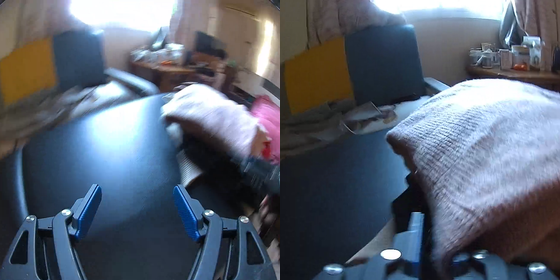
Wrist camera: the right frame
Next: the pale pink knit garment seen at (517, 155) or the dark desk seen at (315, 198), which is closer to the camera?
Going with the pale pink knit garment.
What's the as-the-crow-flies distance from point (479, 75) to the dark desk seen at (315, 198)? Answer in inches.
It's about 47.4 inches.
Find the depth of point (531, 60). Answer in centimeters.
It's about 108.1 centimeters away.
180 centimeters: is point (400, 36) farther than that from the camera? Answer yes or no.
No
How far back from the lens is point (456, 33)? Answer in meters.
About 1.189 meters from the camera.
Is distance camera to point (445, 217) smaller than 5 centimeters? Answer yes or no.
No
